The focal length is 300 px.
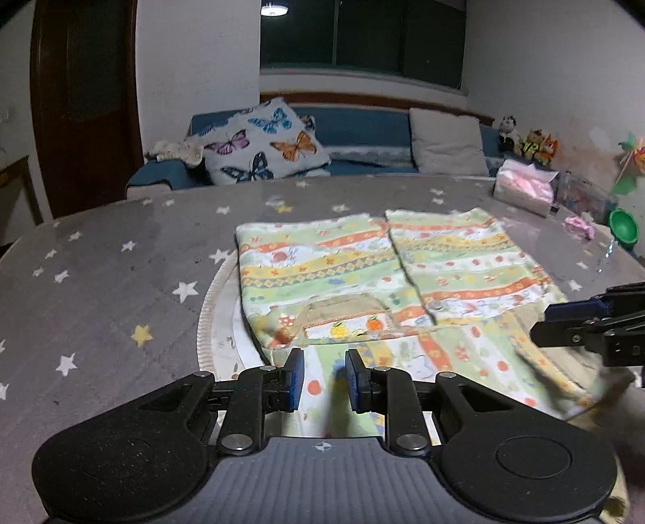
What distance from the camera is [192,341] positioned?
0.657 ft

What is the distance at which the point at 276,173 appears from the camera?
4.323 feet

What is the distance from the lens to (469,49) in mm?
2021

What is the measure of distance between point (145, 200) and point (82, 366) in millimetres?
345

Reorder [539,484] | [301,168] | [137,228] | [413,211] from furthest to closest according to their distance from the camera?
[301,168] → [413,211] → [137,228] → [539,484]

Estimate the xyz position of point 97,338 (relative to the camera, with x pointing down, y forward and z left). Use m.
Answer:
(0.045, 0.191, 0.185)

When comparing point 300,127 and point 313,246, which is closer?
point 313,246

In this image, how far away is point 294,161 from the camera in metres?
1.353

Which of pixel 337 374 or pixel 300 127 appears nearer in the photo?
pixel 337 374

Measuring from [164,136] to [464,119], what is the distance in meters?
1.974

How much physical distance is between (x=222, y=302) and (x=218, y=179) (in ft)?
3.864

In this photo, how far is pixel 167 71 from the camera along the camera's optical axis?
4.127ft

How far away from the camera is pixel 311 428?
146 millimetres

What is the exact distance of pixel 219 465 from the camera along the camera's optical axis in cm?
4.9

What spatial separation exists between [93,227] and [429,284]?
1.512 feet

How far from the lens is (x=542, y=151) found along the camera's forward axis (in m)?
1.643

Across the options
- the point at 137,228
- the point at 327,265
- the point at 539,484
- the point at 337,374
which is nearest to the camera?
the point at 539,484

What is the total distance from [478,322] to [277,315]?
0.498 feet

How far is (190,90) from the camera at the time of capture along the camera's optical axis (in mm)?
1380

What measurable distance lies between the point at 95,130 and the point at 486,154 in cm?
281.0

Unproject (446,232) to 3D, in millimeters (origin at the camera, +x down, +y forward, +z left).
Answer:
(-61, 339, -148)

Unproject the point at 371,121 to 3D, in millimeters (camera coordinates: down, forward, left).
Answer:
(-1006, 1656, -290)

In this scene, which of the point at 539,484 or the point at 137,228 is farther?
the point at 137,228
